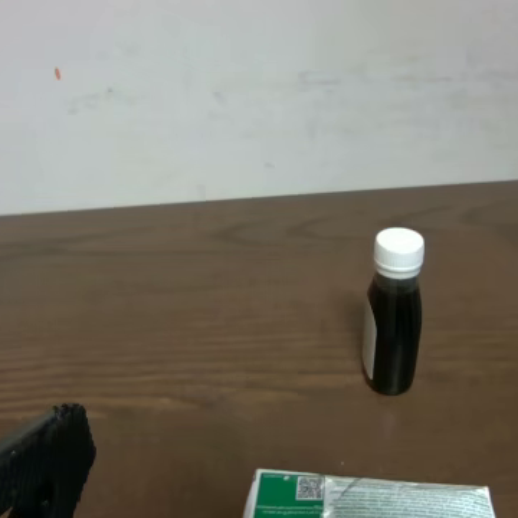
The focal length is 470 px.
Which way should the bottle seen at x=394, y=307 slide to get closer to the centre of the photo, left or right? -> Left.
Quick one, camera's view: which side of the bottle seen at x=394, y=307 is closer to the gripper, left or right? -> Left.
